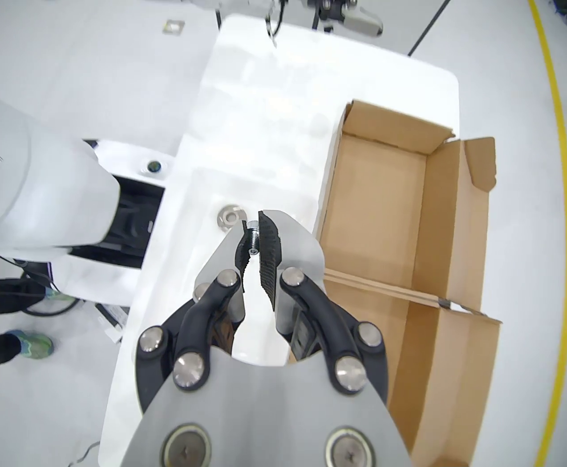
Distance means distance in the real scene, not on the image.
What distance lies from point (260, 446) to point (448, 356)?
48.1cm

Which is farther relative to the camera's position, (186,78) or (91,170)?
(186,78)

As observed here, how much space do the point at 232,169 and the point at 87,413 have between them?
1264 millimetres

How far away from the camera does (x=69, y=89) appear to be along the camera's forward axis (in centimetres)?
105.2

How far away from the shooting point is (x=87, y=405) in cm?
85.0

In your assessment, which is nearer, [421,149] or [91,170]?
[91,170]

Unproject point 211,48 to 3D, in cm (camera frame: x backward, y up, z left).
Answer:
(-113.7, 106.3, 42.0)

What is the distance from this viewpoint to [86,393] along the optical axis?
85.4 cm

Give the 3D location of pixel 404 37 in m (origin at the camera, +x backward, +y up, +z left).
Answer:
(-1.171, 1.152, -0.712)

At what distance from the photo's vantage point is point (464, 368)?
1.478 feet

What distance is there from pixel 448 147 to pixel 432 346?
0.373 metres

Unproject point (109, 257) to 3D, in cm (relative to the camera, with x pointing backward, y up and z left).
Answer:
(-70.0, -8.3, 60.1)

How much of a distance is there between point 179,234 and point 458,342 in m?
0.576

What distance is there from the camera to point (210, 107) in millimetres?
428

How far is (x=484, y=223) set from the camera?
1.753 feet

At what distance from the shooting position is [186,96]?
1.083m

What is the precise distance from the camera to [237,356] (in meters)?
0.373

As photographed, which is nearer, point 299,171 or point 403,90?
point 299,171

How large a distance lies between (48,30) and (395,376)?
248.4 cm

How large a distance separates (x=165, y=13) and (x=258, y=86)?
1.429 meters

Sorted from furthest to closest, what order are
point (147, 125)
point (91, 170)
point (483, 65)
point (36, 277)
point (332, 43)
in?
point (483, 65)
point (147, 125)
point (36, 277)
point (332, 43)
point (91, 170)

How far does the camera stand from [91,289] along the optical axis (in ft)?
2.155

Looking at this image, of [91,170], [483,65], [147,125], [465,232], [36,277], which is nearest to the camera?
[91,170]
